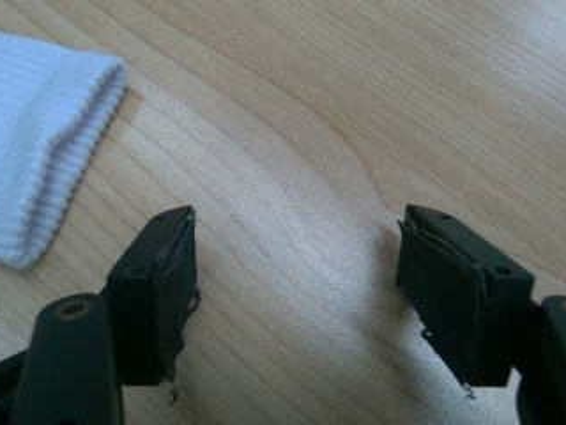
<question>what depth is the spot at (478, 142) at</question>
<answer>0.126 m</answer>
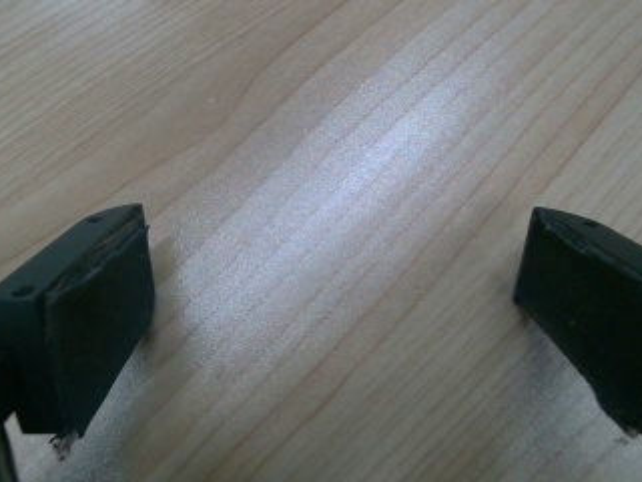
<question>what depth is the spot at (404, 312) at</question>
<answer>0.103 m</answer>
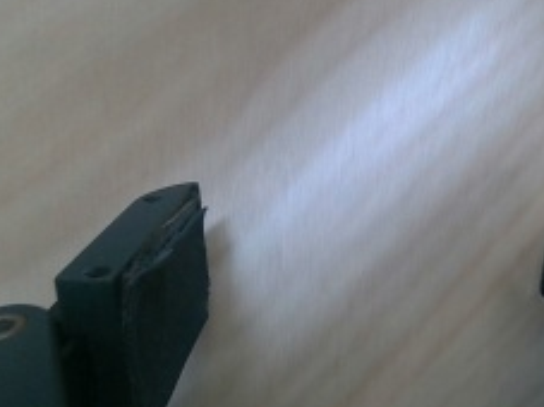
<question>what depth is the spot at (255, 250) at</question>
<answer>0.113 m</answer>
